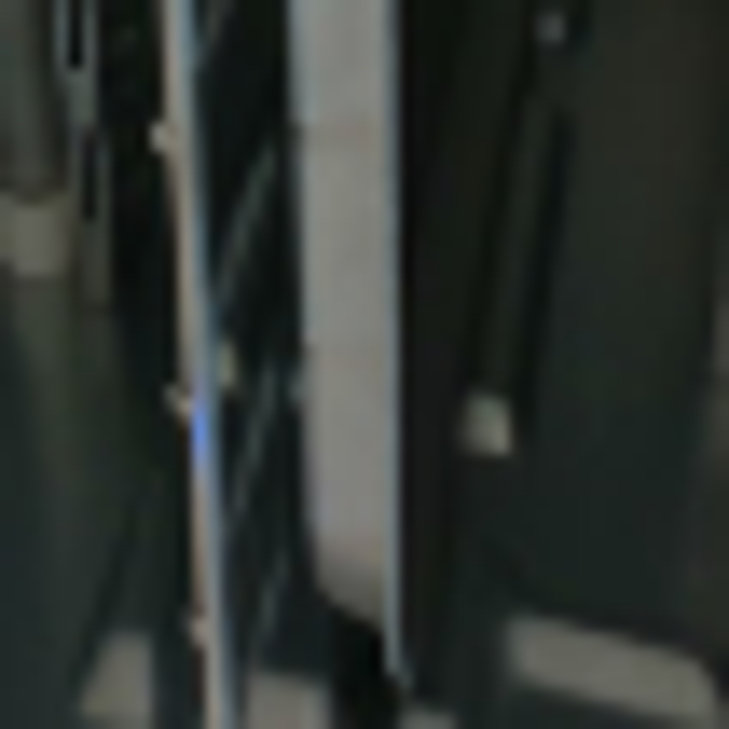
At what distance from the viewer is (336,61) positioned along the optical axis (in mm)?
190

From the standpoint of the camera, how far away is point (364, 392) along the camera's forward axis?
21.2 centimetres

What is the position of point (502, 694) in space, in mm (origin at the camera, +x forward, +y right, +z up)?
(254, 20, -37)

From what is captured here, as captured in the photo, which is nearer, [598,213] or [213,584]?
[213,584]

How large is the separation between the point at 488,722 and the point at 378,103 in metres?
0.087

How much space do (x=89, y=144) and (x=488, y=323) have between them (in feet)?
0.244

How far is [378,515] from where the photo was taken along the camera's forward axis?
0.728ft

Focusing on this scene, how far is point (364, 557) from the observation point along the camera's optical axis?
0.226m

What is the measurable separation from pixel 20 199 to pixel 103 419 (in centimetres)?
3.7

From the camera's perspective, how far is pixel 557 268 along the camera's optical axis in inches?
12.27

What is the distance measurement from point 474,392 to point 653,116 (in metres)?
0.073

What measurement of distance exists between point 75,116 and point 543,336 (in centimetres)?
8.7

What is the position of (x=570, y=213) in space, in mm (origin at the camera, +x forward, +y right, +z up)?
(321, 39, 21)

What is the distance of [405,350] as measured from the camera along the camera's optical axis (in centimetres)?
21.9

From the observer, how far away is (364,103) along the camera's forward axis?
0.630 ft

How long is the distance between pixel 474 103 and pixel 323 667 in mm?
106

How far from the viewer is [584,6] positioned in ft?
1.185

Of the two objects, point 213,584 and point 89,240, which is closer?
point 213,584

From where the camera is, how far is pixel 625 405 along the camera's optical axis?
0.953 feet

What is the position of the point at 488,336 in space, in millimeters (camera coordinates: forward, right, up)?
(299, 22, 4)
